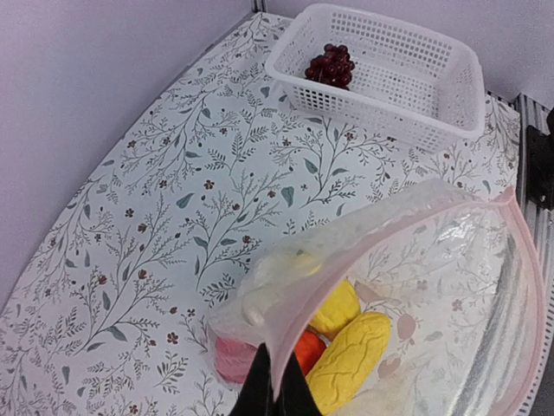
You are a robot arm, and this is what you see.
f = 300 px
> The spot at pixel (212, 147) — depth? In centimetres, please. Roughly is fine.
49
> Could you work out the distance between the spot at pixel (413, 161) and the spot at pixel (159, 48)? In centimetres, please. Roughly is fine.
53
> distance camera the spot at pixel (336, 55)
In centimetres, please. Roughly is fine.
48
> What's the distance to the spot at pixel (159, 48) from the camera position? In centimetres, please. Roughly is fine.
51
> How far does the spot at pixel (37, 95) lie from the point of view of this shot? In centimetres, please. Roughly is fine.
33
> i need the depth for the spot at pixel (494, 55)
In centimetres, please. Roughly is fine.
48
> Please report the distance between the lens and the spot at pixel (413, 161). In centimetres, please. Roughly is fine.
45
